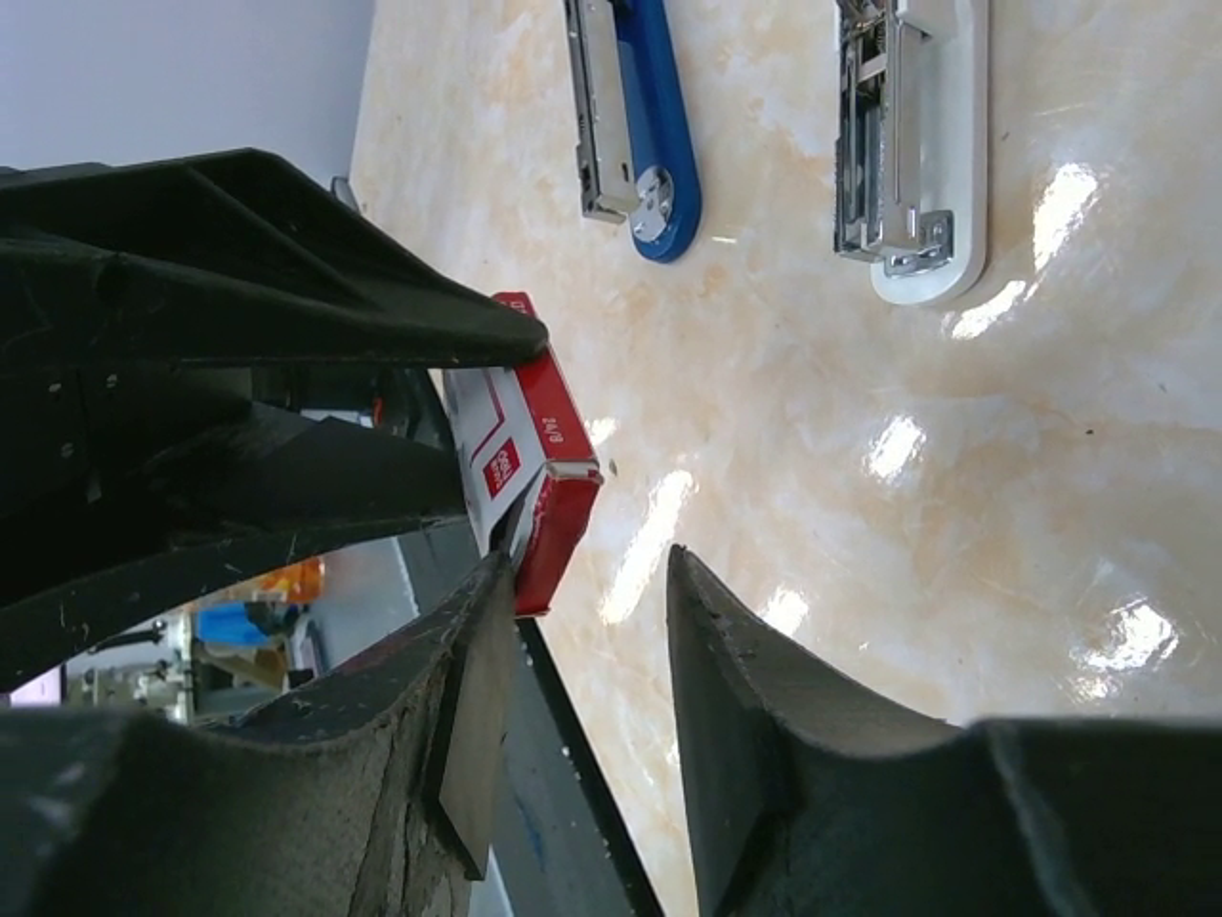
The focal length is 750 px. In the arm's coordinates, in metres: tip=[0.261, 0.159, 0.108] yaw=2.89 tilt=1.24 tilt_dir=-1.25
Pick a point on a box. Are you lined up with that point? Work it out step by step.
Box: at (531, 478)
Going straight down, the gripper lands at: (592, 566)
Offset right in the picture ≈ 0.003 m
Offset up in the picture ≈ 0.017 m
Picture right, in the arm's axes = (cos(yaw), sin(yaw)) = (cos(2.89), sin(2.89)) = (-0.969, 0.249)
Picture up, in the arm's axes = (-sin(yaw), cos(yaw)) = (-0.249, -0.969)
Move = offset right · picture right + offset up · picture up = 0.003 · (-0.969, 0.249) + 0.017 · (-0.249, -0.969) = (-0.007, -0.016) m
Target = tip + move = (0.261, 0.159) + (-0.007, -0.016) = (0.254, 0.143) m
Distance to move = √((-0.007)² + (-0.016)²) = 0.017 m
Lined up (within 0.02 m)? 0.017 < 0.02, so yes
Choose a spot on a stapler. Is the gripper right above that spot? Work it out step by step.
Stapler: at (638, 176)
Going straight down, the gripper lands at: (592, 566)
Offset right in the picture ≈ -0.107 m (as if seen from straight overhead; perspective puts the point's pixel right of the landing spot)
Offset up in the picture ≈ 0.139 m
Picture right, in the arm's axes = (cos(yaw), sin(yaw)) = (cos(2.89), sin(2.89)) = (-0.969, 0.249)
Picture up, in the arm's axes = (-sin(yaw), cos(yaw)) = (-0.249, -0.969)
Move = offset right · picture right + offset up · picture up = -0.107 · (-0.969, 0.249) + 0.139 · (-0.249, -0.969) = (0.069, -0.161) m
Target = tip + move = (0.261, 0.159) + (0.069, -0.161) = (0.330, -0.002) m
Distance to move = √(0.069² + (-0.161)²) = 0.175 m
Lined up (within 0.02 m)? 0.175 ≥ 0.02, so no
